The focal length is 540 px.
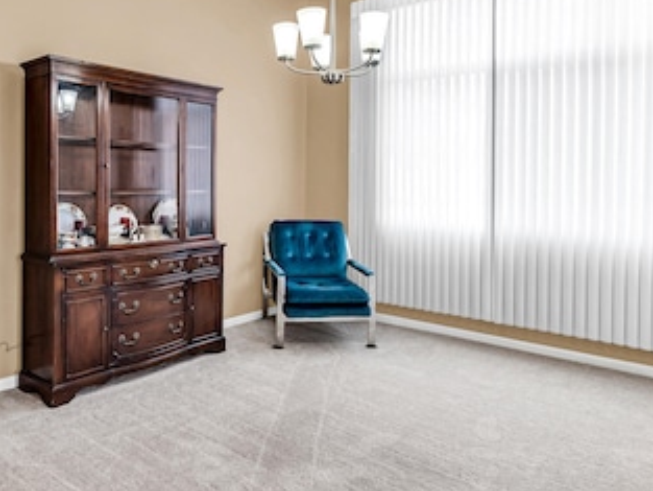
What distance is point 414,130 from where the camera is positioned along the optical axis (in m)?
4.82

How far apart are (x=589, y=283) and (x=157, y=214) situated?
3.16 meters

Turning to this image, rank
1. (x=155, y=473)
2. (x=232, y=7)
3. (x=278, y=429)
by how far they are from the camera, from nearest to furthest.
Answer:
(x=155, y=473)
(x=278, y=429)
(x=232, y=7)

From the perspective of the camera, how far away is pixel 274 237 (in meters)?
4.84

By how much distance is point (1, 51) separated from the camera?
2.88m

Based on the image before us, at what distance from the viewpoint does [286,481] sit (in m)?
2.48

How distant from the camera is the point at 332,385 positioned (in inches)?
143

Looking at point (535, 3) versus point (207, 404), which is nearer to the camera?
point (207, 404)

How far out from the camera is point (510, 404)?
3.55 meters

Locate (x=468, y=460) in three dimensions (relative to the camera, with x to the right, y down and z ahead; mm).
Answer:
(635, 991, 2817)

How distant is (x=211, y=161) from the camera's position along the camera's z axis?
4068mm

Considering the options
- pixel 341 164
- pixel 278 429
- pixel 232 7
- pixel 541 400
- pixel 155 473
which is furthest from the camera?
pixel 341 164

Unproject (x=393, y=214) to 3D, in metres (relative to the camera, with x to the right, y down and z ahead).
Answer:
(0.56, -0.31, 5.02)

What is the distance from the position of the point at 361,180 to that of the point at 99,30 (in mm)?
2720

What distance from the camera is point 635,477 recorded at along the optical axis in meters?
2.80

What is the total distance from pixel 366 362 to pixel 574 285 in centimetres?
163

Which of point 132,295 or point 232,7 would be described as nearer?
point 132,295

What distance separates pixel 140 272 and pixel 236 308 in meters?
1.55

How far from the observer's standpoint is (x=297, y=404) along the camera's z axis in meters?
3.31

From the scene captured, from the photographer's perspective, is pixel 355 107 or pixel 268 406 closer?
pixel 268 406

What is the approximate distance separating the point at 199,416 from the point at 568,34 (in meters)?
3.69

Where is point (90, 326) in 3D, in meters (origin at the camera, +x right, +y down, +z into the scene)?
(-1.45, 0.49, 3.18)

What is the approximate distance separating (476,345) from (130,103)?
3.31 metres
